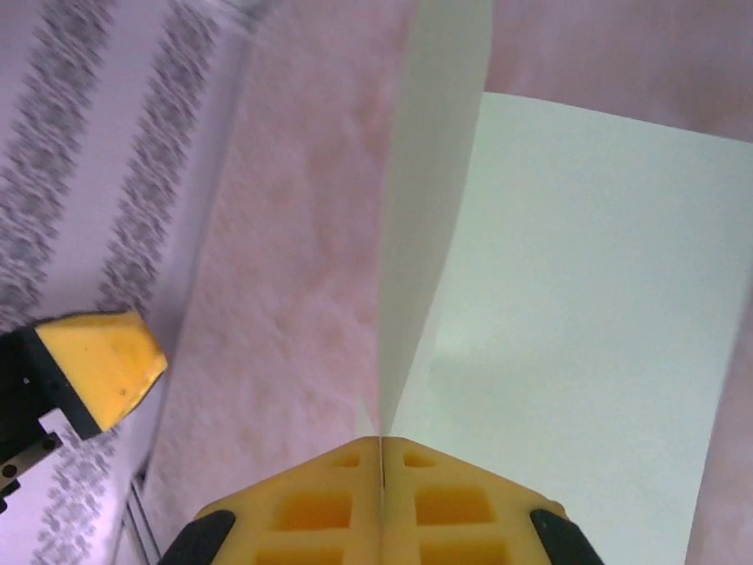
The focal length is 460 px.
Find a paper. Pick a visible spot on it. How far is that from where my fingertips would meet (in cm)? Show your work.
Where the fingertips would meet: at (379, 462), depth ~ 9.3 cm
Paper: at (594, 285), depth ~ 19.8 cm
Forward = object depth - fingertip depth = 19.8 - 9.3 = 10.5 cm
Right of the fingertips ~ 9.3 cm
Down from the fingertips ~ -3.6 cm
Straight-line distance = sqrt(forward**2 + right**2 + down**2) = sqrt(10.5**2 + 9.3**2 + (-3.6)**2) = 14.5 cm
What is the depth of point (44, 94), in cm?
58.6
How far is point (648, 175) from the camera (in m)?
0.192
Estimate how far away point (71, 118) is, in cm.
60.6
